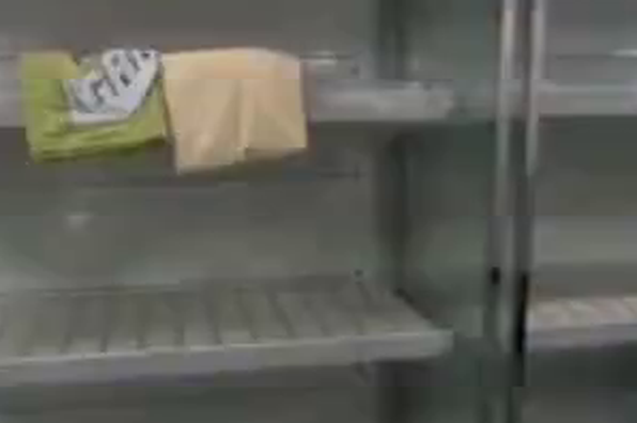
Input: Compared to 3 inches, is the cloth at column 231, row 88 wider?
Output: Yes.
Input: What depth does the camera see the cloth at column 231, row 88 at in inches? A rough figure will do. Say it as you would aloud.
Output: Thirty-nine inches.
